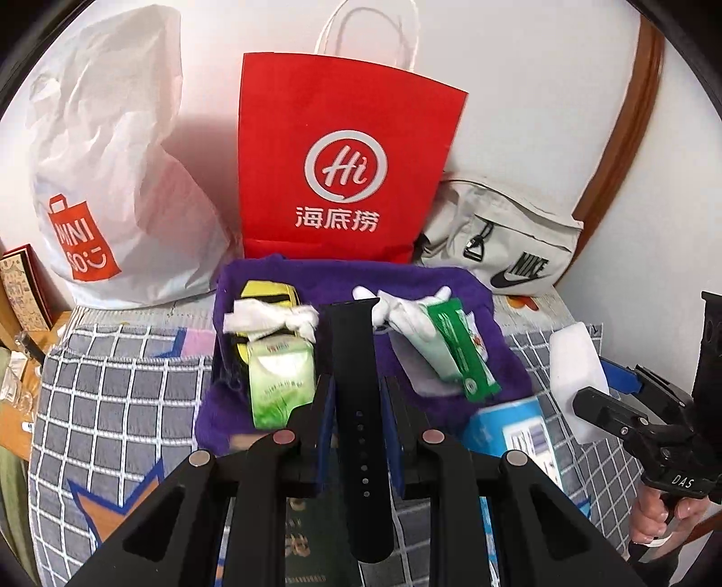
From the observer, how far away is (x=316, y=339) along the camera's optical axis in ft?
0.787

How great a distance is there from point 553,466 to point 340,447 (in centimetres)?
23.5

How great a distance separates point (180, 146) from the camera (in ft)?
0.888

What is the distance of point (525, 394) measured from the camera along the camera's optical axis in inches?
10.00

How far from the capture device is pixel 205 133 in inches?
10.67

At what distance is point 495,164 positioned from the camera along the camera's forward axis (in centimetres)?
39.6

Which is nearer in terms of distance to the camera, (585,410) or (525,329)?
(585,410)

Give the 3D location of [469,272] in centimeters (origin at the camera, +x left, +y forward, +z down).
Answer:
(-16.4, 37.9, -5.9)

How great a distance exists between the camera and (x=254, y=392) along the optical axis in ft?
0.679

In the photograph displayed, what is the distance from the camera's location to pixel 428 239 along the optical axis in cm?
37.6

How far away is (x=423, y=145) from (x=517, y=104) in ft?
0.872

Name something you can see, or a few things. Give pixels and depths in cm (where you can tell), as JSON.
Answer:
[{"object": "purple towel", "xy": [505, 375], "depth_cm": 29.8}, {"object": "white plastic bag", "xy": [108, 180]}, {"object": "green sachet", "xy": [460, 352], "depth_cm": 29.2}, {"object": "black watch strap", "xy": [358, 433], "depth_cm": 11.3}, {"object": "red paper bag", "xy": [347, 166], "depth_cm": 25.8}, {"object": "green tissue packet", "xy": [282, 384], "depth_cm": 21.1}]

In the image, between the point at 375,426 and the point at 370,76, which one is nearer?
the point at 375,426

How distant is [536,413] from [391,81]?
35.5 centimetres

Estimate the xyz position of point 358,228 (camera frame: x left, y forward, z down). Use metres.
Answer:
(-0.002, 0.321, -0.101)

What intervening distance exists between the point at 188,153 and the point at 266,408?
34.4cm

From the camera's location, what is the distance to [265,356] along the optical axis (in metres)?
0.207

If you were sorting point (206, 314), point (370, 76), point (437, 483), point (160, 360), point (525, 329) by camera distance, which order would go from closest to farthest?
point (437, 483)
point (370, 76)
point (160, 360)
point (206, 314)
point (525, 329)
